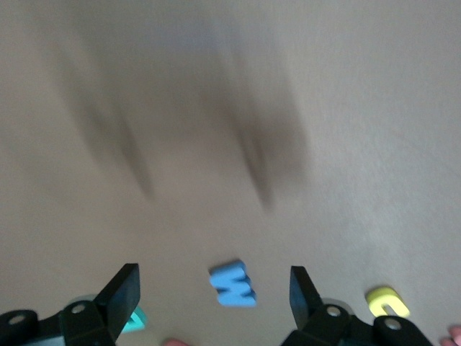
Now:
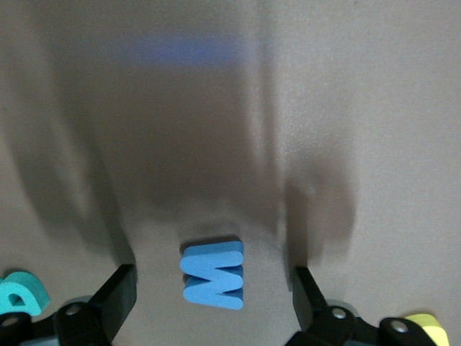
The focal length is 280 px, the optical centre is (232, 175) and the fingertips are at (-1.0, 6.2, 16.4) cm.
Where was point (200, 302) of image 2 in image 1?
[230, 305]
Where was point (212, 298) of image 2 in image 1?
[236, 301]
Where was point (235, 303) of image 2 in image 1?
[251, 303]
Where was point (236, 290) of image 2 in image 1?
[249, 294]
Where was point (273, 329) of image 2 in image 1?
[283, 318]
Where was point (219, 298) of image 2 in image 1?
[240, 300]
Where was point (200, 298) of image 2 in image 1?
[229, 302]
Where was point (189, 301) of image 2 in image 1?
[225, 306]
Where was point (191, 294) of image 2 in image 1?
[223, 301]
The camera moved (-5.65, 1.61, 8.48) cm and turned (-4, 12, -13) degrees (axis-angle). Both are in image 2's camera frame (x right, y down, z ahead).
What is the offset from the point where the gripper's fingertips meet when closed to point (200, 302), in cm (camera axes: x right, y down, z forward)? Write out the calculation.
Same point in image 1: (230, 305)
Lens distortion: small
Without the rotation = (230, 305) rotated by (4, -12, 13) degrees = (144, 276)
Shift in x = 144 - 200 = -56 px
Pixels from centre = 144 - 232 = -88 px
Depth = (focal length * move right - pixels from centre * move ahead) / shift = (280 * (-5.65) - (-88) * 8.48) / (-56) = (-1582 - (-746.24)) / (-56) = -835.76 / (-56) = 14.9 cm
Right of the camera = (x - centre x) * depth / focal length = (200 - 232) * 14.9 / 280 = -1.7 cm
Down from the camera = (y - centre y) * depth / focal length = (302 - 175) * 14.9 / 280 = 6.8 cm
From the fingertips = (right, down, depth) - fingertips = (-1.7, 6.8, 14.9) - (-1.0, 6.2, 16.4) = (-0.7, 0.6, -1.5) cm
Would the fingertips close on that exact spot? yes
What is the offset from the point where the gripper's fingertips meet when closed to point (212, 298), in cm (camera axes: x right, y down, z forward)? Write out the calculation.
Same point in image 1: (236, 301)
Lens distortion: small
Without the rotation = (236, 301) rotated by (4, -12, 13) degrees = (151, 273)
Shift in x = 151 - 212 = -61 px
Pixels from centre = 151 - 232 = -81 px
Depth = (focal length * move right - pixels from centre * move ahead) / shift = (280 * (-5.65) - (-81) * 8.48) / (-61) = (-1582 - (-686.88)) / (-61) = -895.12 / (-61) = 14.7 cm
Right of the camera = (x - centre x) * depth / focal length = (212 - 232) * 14.7 / 280 = -1.1 cm
Down from the camera = (y - centre y) * depth / focal length = (298 - 175) * 14.7 / 280 = 6.5 cm
From the fingertips = (right, down, depth) - fingertips = (-1.1, 6.5, 14.7) - (-1.0, 6.2, 16.4) = (-0.1, 0.3, -1.7) cm
Would the fingertips close on that exact spot? yes
